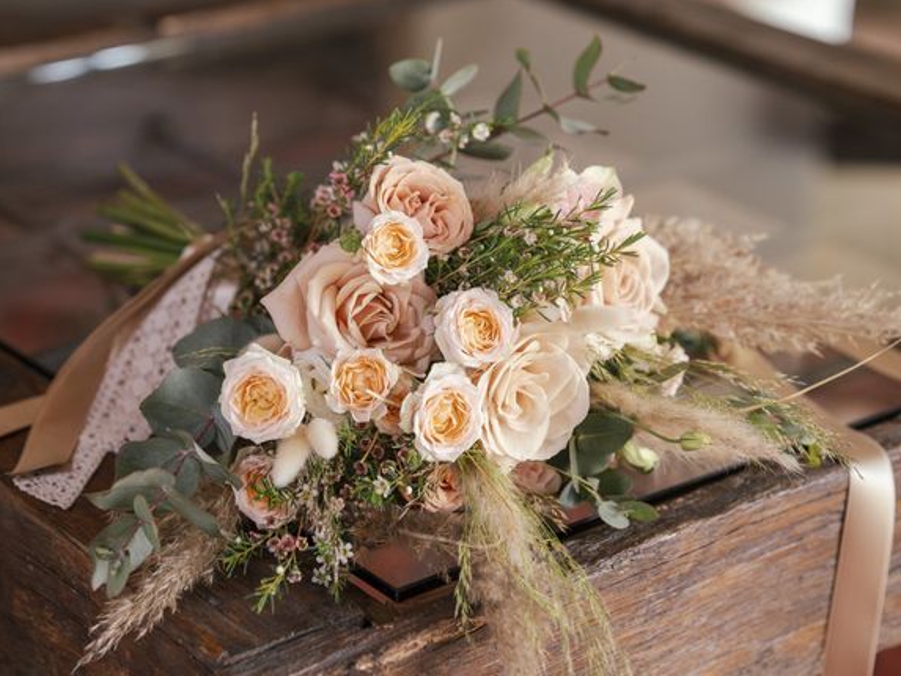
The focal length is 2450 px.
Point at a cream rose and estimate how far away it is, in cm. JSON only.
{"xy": [353, 310], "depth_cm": 133.3}
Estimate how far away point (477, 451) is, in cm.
132.5
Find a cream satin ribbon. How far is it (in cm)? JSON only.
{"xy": [44, 409], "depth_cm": 149.7}
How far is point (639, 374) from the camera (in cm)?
138.9
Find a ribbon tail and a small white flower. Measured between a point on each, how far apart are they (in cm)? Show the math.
Ribbon tail: at (93, 368), depth ≈ 153.3 cm
Small white flower: at (261, 396), depth ≈ 131.6 cm
Gap across the image ≈ 11.8 cm
Depth gap = 153.3 - 131.6 = 21.7 cm
Distance = √(gap across the image² + depth gap²) = √(11.8² + 21.7²) = 24.7 cm
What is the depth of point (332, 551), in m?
1.317
